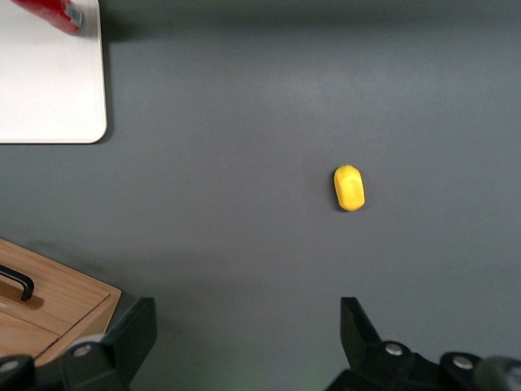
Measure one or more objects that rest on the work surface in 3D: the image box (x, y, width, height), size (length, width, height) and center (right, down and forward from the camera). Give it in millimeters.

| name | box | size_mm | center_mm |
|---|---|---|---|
| yellow block | [334, 165, 31, 46] | [79, 45, 50] | [155, -13, 560] |

